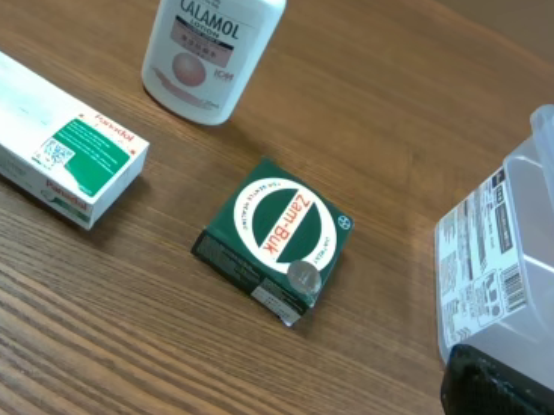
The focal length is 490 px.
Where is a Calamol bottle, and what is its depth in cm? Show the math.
Position in the image: (213, 29)
Edge pixels: (161, 2), (273, 33)
Span in pixels = sqrt((273 - 161)^2 + (33 - 2)^2) = 116 px
Physical span: about 6.2 cm
Distance = focal length * physical span / span in pixels = 490 * 6.2 / 116 = 26.2 cm
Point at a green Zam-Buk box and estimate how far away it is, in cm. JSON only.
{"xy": [278, 234], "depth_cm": 24.3}
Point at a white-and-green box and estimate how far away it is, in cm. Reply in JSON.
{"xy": [15, 122], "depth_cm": 22.8}
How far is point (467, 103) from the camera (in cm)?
43.4
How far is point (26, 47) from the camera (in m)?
0.299
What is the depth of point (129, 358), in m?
0.210
